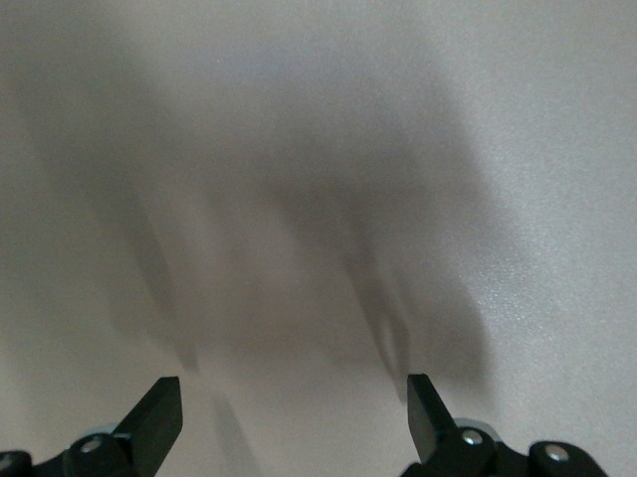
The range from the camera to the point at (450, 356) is 0.15 m.
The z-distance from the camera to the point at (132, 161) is 0.15 m.
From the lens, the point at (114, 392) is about 0.17 m away.
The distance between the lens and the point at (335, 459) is 0.16 m.
